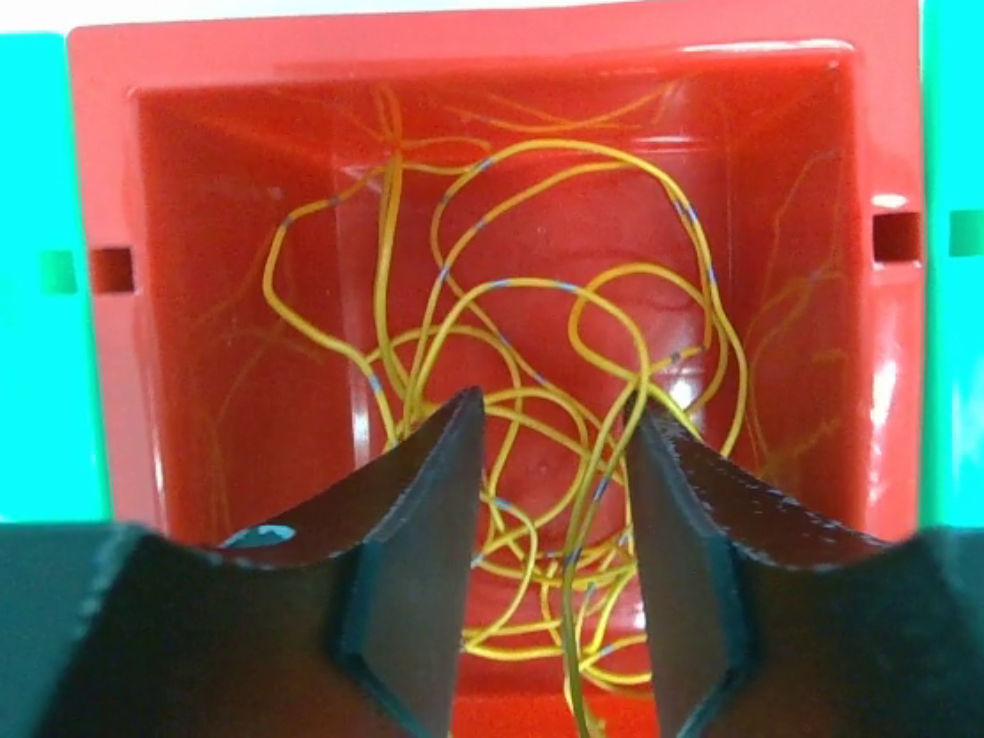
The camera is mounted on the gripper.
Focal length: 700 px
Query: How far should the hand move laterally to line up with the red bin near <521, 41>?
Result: left 0.004 m
